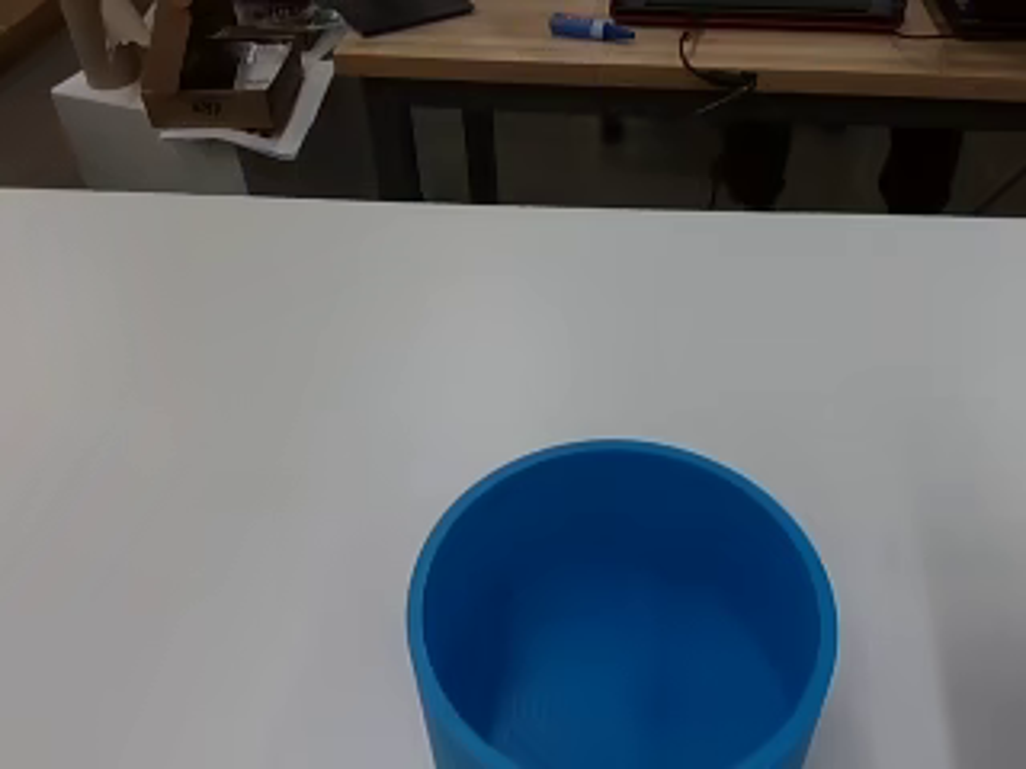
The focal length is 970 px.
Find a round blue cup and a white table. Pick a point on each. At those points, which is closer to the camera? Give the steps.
Round blue cup: pixel (620, 610), depth ≈ 46.8 cm
White table: pixel (242, 402), depth ≈ 62.1 cm
Compare the depths: 46.8 < 62.1
Closer: round blue cup
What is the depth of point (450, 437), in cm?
58.9
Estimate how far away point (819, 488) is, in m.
0.547
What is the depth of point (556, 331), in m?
0.654
